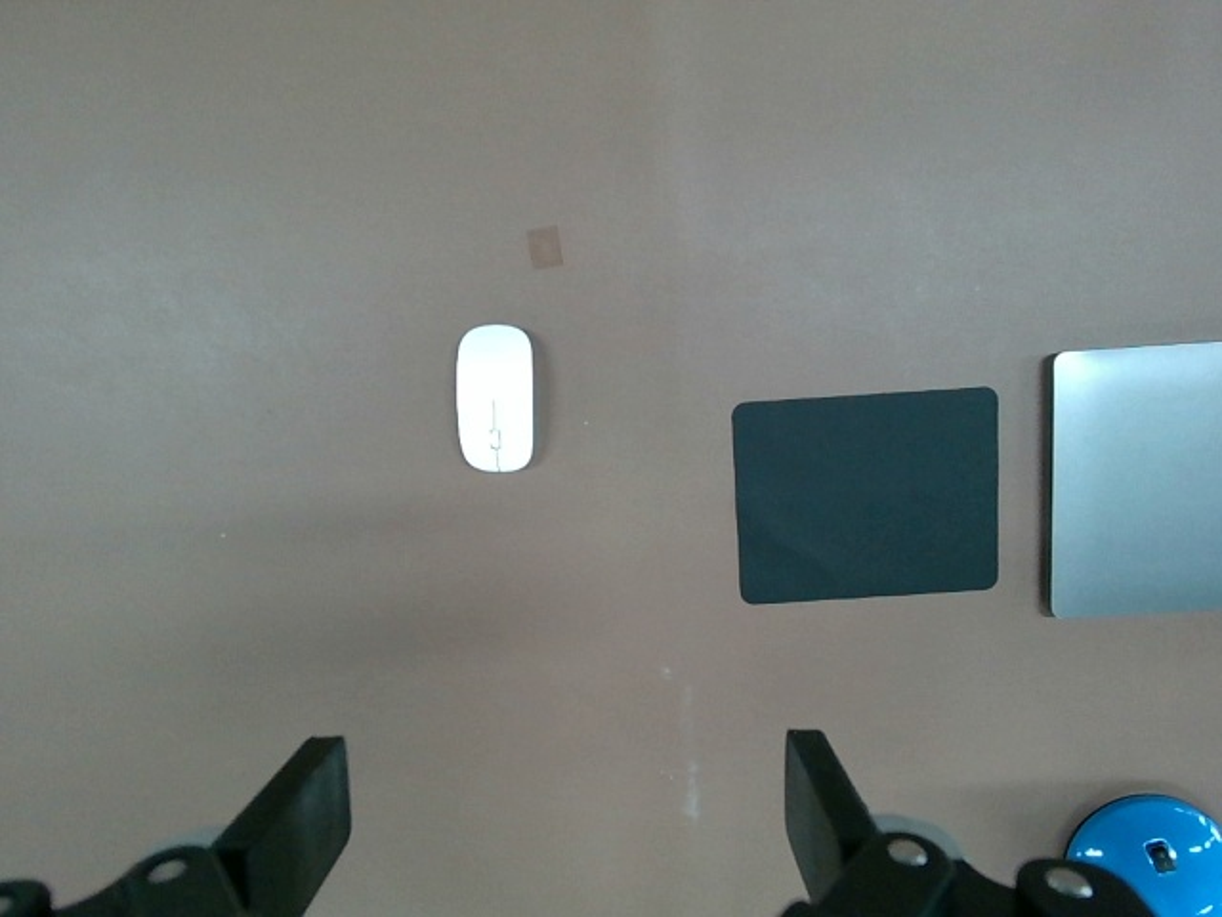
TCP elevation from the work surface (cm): 42.4
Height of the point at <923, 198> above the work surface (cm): 0.0
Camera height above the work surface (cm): 57.8
